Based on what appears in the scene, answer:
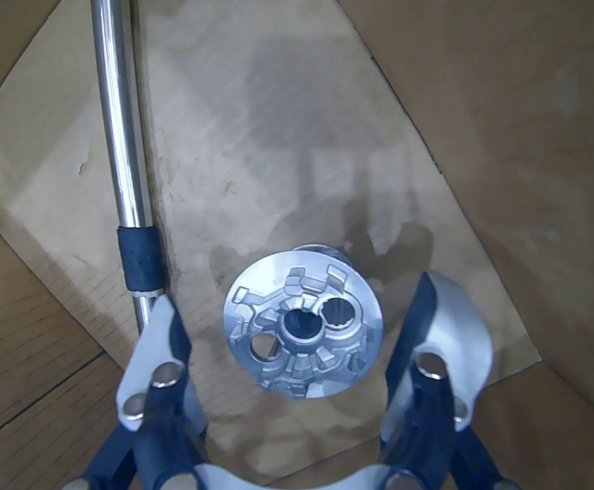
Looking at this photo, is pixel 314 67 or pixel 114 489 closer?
pixel 114 489

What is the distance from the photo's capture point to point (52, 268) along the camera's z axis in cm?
18.1

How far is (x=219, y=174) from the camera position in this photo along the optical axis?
0.507 ft

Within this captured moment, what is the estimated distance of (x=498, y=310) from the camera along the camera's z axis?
0.155 metres

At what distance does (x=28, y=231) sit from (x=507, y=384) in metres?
0.288

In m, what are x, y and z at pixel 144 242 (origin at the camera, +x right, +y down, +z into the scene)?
(-0.076, 0.000, 0.153)

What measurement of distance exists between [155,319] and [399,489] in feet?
0.269

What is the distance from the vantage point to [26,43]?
14.7 cm

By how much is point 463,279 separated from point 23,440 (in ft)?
0.742

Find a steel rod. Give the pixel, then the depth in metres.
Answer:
[117, 101], 0.139 metres

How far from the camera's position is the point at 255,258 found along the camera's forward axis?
0.533 feet

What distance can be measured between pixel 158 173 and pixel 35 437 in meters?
0.140

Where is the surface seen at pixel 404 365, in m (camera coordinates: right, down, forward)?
(0.030, 0.035, 0.082)

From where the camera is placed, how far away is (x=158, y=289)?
0.522ft

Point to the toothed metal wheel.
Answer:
[302,333]

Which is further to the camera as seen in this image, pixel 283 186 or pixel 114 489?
pixel 283 186

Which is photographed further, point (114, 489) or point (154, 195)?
point (154, 195)

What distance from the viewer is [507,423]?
0.459 feet

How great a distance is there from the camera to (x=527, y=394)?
146 mm
